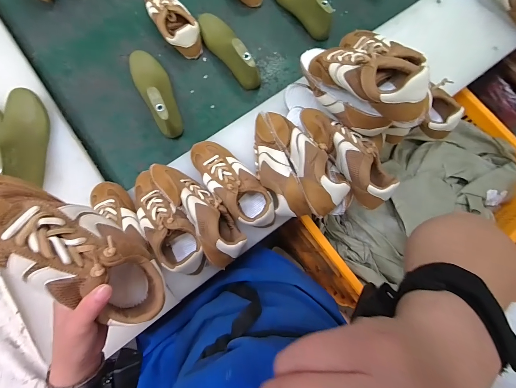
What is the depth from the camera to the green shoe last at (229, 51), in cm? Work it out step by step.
Edges: (198, 15), (260, 84)
Real size across the view ≈ 21.9 cm
Size in the image = √((260 − 198)² + (84 − 15)²) = 93 px
Focal length ≈ 260 px
Distance = focal length × real size / size in the image = 260 × 21.9 / 93 = 61.2 cm
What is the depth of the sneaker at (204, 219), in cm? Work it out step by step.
Edges: (153, 164), (224, 267)
Real size across the view ≈ 23.2 cm
Size in the image = √((224 − 153)² + (267 − 164)²) = 125 px
Distance = focal length × real size / size in the image = 260 × 23.2 / 125 = 48.3 cm
